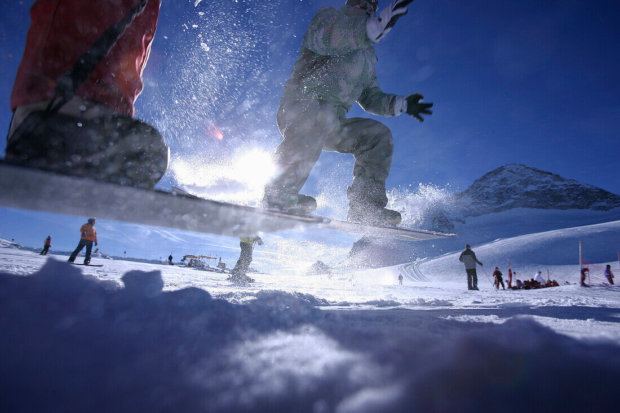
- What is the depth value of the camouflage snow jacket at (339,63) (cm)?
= 170.2
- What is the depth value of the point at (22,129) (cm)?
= 102.4
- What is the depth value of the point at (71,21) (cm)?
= 104.1
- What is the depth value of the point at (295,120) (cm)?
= 162.7
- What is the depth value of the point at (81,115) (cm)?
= 105.2
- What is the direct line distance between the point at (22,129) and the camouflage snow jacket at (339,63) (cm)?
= 143.8
